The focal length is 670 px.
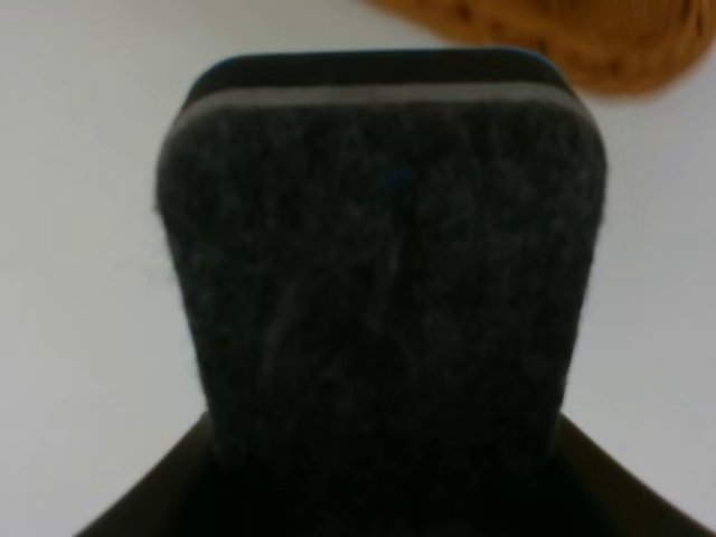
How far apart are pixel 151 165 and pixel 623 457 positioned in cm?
24.6

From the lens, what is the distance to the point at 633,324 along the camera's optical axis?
1.012 ft

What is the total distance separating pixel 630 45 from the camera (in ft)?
0.758

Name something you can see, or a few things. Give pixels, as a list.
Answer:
- eraser [382,279]

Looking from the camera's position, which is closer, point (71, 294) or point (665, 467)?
point (665, 467)

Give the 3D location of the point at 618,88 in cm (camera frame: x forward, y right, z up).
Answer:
(23.4, 9.0, 6.3)

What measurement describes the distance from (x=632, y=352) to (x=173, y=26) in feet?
0.809

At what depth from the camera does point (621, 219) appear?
0.988ft

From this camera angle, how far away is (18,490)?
31.4 centimetres

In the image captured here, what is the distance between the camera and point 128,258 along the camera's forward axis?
299mm

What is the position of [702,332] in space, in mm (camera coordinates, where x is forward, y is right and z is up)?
(309, 157, -27)

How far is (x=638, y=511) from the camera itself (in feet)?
0.309

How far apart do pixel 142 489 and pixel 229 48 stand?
227mm

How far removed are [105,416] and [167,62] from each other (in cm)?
16.0

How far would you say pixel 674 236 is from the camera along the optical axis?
30.3cm

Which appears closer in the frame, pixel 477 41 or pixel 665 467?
pixel 665 467

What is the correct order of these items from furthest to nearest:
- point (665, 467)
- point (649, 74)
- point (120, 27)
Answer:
point (120, 27) → point (649, 74) → point (665, 467)

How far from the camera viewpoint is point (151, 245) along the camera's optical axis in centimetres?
30.0
